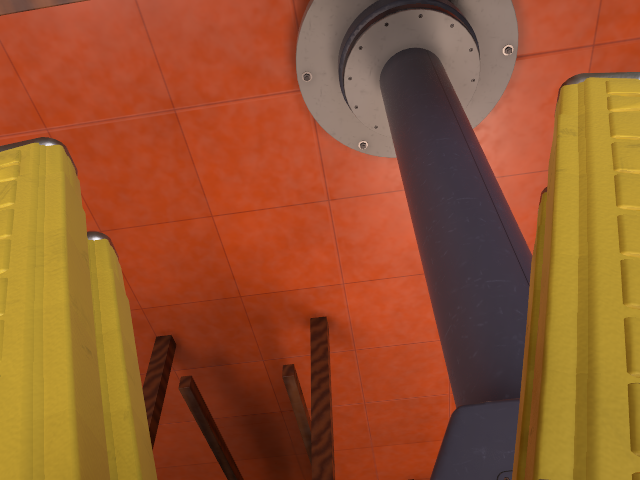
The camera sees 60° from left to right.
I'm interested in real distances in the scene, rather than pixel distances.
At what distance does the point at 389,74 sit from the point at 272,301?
39.15 inches

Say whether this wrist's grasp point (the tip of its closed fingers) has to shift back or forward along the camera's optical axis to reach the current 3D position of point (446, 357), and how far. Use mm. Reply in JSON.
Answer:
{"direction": "forward", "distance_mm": 529}

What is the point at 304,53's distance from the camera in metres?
1.336

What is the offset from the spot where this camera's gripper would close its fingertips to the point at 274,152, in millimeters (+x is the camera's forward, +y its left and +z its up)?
(1418, 127, 231)

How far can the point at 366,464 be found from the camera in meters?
2.699

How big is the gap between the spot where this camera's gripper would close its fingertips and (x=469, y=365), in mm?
522

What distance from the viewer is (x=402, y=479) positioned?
2803 millimetres

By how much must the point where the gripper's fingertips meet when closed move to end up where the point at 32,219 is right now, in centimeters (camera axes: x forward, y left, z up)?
(-3.8, 5.5, -1.2)

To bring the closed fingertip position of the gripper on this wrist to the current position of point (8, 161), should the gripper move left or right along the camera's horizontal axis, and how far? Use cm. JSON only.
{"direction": "left", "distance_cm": 6.9}

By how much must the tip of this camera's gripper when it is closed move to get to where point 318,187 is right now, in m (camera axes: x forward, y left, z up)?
(1.498, 0.003, 0.140)

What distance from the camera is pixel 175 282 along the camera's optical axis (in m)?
1.883

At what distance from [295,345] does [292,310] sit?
0.639 feet

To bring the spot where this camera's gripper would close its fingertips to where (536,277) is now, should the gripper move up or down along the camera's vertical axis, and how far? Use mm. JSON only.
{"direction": "down", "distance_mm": 24}

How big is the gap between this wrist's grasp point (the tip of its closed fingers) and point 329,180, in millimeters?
1491

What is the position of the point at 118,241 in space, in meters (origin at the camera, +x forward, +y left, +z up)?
(1.762, 0.640, -0.005)

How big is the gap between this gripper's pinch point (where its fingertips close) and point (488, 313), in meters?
0.540

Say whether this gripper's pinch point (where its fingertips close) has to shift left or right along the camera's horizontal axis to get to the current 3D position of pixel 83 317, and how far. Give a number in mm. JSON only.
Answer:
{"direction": "left", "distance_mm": 40}

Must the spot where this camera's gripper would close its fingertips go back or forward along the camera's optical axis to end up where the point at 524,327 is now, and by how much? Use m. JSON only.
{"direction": "forward", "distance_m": 0.466}

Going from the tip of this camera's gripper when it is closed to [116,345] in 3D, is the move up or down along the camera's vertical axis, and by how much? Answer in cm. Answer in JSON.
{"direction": "down", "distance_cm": 3.9}

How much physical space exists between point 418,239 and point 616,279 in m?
0.771
